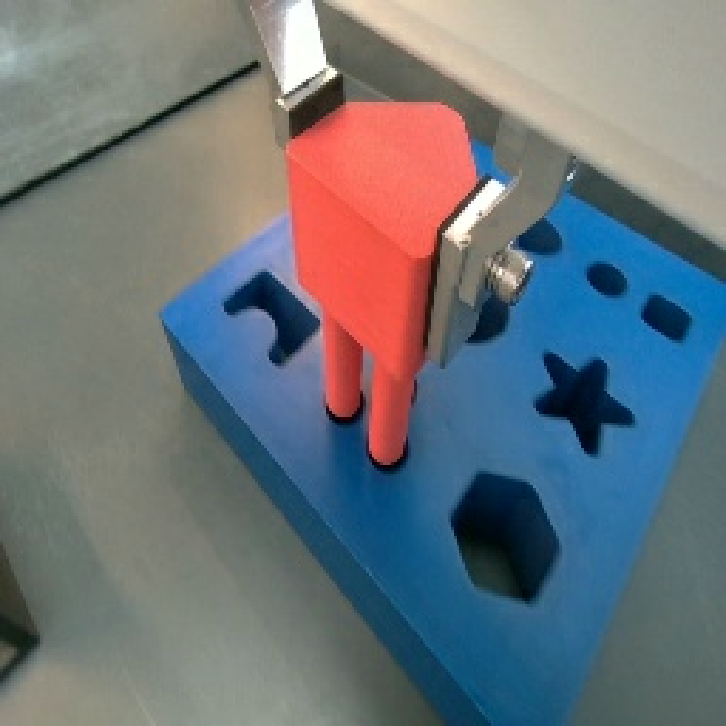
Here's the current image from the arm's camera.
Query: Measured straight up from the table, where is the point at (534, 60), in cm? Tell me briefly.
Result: Its height is 18.7 centimeters.
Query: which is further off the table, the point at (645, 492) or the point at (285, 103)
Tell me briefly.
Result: The point at (285, 103) is higher.
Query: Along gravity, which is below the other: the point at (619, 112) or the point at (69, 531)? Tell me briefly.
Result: The point at (69, 531) is lower.
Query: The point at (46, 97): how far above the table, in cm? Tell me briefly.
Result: Its height is 3.5 centimeters.
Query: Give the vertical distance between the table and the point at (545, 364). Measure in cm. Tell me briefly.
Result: It's 4.3 centimeters up.
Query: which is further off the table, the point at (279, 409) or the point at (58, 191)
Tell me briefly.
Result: It's the point at (279, 409).
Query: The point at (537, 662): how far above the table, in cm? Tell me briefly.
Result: It's 4.9 centimeters up.
